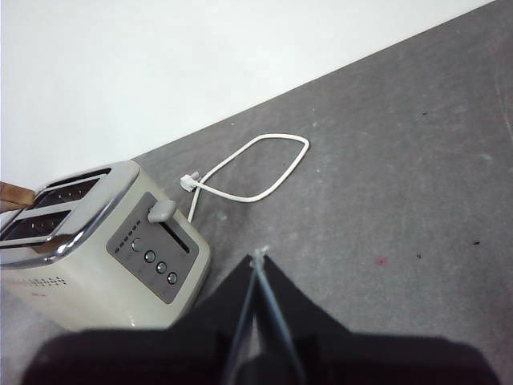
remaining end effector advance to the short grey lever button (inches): 9.4
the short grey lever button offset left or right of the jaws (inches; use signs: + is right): -4.2
